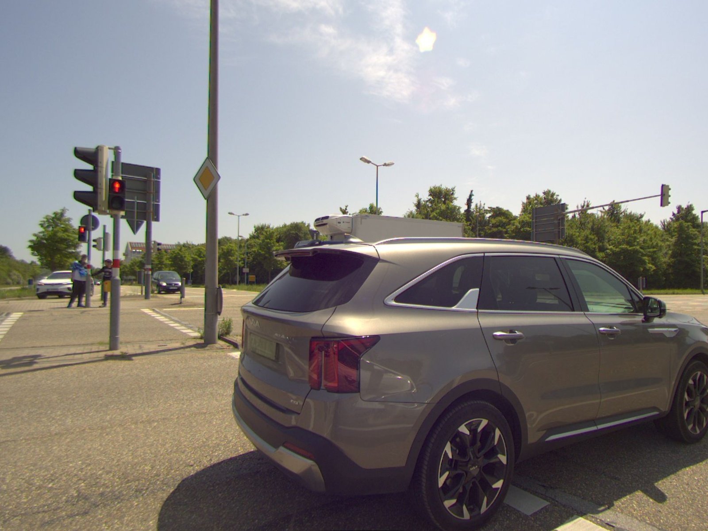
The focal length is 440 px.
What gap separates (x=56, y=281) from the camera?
25.3 metres

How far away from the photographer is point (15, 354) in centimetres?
722

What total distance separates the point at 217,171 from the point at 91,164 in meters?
2.10

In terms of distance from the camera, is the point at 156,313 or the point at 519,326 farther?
the point at 156,313

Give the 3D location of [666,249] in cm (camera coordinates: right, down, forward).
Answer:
(3879, -186, 5245)

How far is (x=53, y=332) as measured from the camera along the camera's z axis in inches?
377

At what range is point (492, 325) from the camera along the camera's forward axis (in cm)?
259

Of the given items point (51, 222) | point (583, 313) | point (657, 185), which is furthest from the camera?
point (51, 222)

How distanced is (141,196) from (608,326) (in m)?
24.0

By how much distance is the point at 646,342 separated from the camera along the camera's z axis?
3451 mm

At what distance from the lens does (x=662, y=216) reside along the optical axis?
205ft

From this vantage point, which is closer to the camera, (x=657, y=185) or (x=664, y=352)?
(x=664, y=352)

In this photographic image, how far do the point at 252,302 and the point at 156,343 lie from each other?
716 centimetres

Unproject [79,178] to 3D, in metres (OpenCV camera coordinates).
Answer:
(-4.83, -1.48, 7.91)

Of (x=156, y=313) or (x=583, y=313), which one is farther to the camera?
(x=156, y=313)

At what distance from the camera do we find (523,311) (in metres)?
2.78

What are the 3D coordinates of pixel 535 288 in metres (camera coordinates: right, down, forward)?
(1.27, 0.15, 2.99)

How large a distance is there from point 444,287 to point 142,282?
2186 cm

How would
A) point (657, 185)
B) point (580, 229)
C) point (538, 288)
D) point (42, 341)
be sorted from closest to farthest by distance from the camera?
point (538, 288), point (42, 341), point (657, 185), point (580, 229)

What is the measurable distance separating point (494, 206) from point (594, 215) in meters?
11.4

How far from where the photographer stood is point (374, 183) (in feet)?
80.3

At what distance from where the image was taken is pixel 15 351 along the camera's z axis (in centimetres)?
749

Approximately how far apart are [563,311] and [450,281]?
3.43 feet
